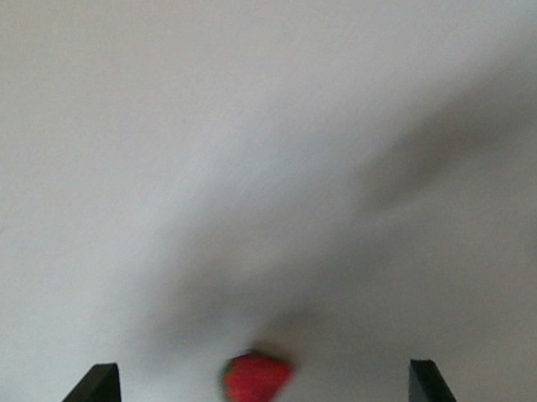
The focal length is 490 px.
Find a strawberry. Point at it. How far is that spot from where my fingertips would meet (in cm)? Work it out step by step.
Where the fingertips would meet: pixel (265, 368), depth ≈ 16.4 cm
Strawberry: pixel (255, 383), depth ≈ 26.5 cm
Forward = object depth - fingertip depth = 26.5 - 16.4 = 10.1 cm
Right of the fingertips ≈ -1.2 cm
Down from the fingertips ≈ 4.5 cm
Total distance = sqrt(forward^2 + right^2 + down^2) = sqrt(10.1^2 + (-1.2)^2 + 4.5^2) = 11.1 cm
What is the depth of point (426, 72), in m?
0.19
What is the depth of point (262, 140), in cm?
23.0
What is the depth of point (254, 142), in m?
0.23
